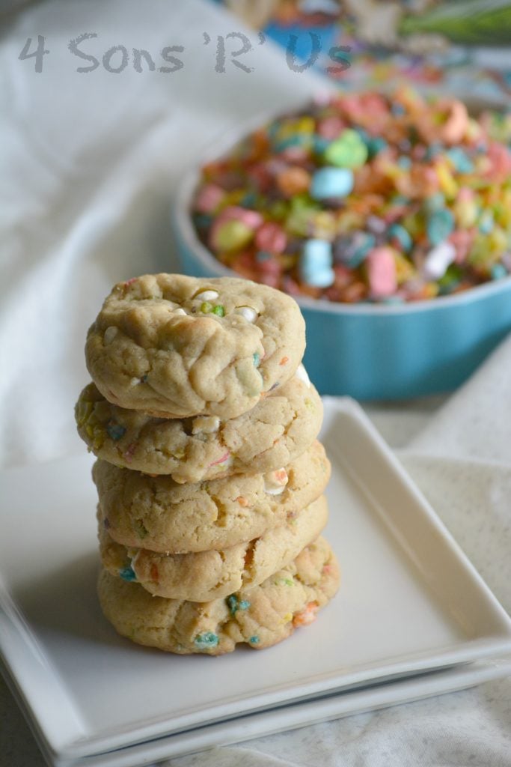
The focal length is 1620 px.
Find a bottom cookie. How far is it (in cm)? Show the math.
Location: (227, 613)
Endpoints: (114, 625), (334, 590)
Size in pixels = sqrt((334 - 114)**2 + (625 - 590)**2) = 223 px
True size ~ 6.6 cm
Depth = focal length * true size / size in pixels = 1620 * 6.6 / 223 = 47.9 cm
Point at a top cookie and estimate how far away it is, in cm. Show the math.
Location: (194, 344)
Endpoints: (85, 352), (304, 337)
Size in pixels = sqrt((304 - 85)**2 + (352 - 337)**2) = 220 px
True size ~ 5.9 cm
Depth = focal length * true size / size in pixels = 1620 * 5.9 / 220 = 43.4 cm
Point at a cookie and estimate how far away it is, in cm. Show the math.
Location: (203, 434)
Endpoints: (87, 441), (319, 429)
Size in pixels = sqrt((319 - 87)**2 + (441 - 429)**2) = 232 px
True size ~ 6.4 cm
Depth = focal length * true size / size in pixels = 1620 * 6.4 / 232 = 44.7 cm
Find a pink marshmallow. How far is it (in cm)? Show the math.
Location: (381, 273)
Endpoints: (379, 248), (383, 297)
Size in pixels = sqrt((383 - 379)**2 + (297 - 248)**2) = 49 px
True size ~ 1.9 cm
Depth = focal length * true size / size in pixels = 1620 * 1.9 / 49 = 62.8 cm
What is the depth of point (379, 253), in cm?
62.5
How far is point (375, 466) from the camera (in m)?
0.541
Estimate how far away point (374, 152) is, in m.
0.675
